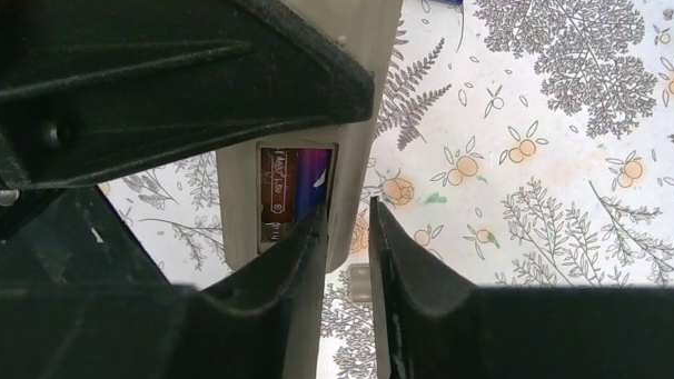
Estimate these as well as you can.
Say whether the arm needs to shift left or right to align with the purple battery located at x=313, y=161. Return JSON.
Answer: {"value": "left"}
